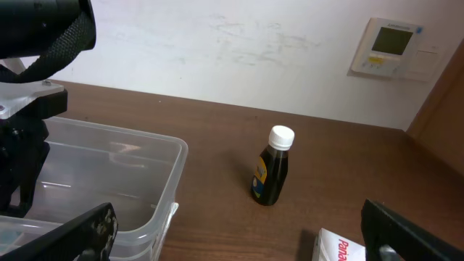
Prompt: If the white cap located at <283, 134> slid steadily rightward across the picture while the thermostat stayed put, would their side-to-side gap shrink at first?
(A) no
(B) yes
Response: B

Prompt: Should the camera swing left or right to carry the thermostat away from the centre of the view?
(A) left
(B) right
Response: A

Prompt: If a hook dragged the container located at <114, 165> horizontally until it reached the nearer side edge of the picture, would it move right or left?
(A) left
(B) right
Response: A

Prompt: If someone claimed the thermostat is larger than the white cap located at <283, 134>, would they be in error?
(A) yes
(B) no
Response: B

